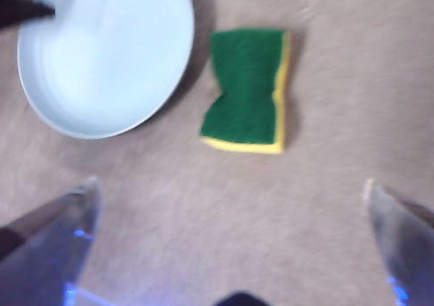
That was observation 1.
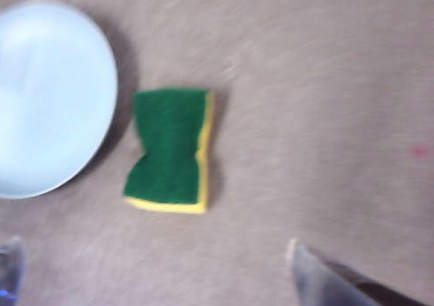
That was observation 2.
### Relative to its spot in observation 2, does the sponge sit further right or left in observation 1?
right

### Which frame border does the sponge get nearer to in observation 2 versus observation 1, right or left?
left

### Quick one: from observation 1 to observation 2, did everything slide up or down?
down

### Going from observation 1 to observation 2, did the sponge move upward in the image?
no

